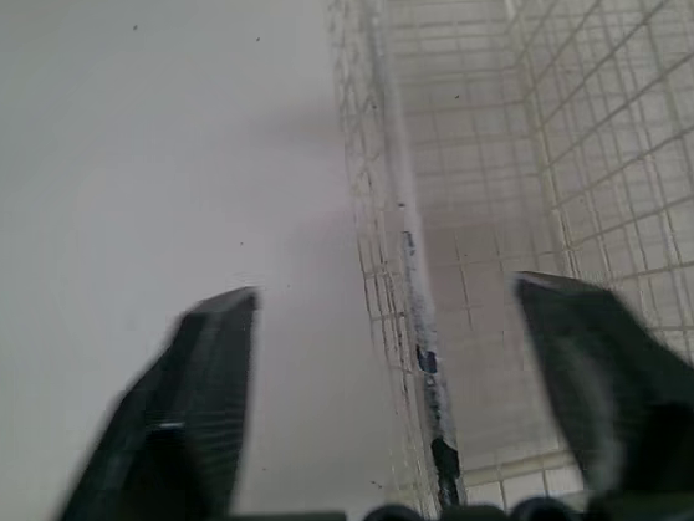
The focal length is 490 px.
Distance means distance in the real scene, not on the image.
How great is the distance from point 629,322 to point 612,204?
0.444 feet

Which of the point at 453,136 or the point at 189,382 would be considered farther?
the point at 453,136

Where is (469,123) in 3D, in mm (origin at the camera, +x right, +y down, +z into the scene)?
(48, -54, 192)

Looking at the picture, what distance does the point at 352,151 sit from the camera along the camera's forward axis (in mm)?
187

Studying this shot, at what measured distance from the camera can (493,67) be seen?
0.646 feet

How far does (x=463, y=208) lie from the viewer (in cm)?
18.7

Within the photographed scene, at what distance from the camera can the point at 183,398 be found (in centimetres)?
6.6

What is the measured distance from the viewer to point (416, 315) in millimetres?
79

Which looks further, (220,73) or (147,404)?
(220,73)

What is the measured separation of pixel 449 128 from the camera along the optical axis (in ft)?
0.63

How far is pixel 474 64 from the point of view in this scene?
196mm

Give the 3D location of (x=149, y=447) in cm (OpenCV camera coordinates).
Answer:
(-2.5, 2.4, 6.2)

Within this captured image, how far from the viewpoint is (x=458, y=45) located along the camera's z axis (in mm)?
197

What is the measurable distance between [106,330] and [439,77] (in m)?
0.16

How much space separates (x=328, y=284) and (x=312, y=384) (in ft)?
0.12

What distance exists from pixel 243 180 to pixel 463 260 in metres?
0.09

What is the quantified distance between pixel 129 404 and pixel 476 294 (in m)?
0.14

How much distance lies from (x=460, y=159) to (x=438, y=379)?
0.445 feet

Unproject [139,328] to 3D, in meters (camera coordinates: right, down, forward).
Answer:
(-0.073, 0.024, 0.170)

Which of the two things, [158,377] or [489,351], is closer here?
[158,377]

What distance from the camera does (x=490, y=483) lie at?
16.5 cm
